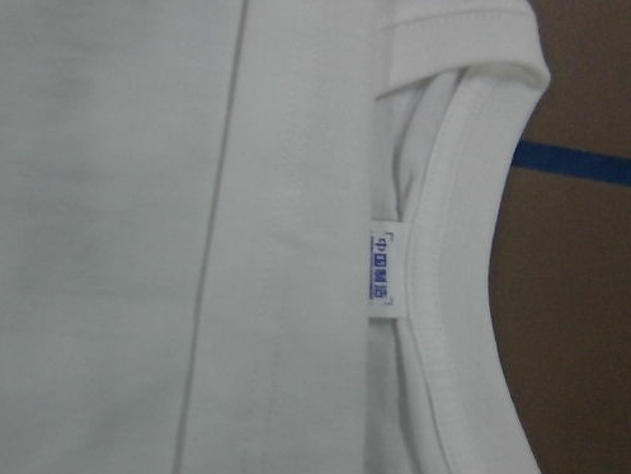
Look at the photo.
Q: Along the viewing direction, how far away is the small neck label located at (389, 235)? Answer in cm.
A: 18.0 centimetres from the camera.
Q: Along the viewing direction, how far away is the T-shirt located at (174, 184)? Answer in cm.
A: 16.9 centimetres from the camera.
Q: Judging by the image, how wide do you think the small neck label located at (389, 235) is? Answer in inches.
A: 0.4 inches
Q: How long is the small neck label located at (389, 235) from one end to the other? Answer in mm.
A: I'd put the small neck label located at (389, 235) at 29 millimetres.
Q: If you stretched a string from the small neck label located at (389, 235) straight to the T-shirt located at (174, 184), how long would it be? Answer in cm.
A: ~6.7 centimetres
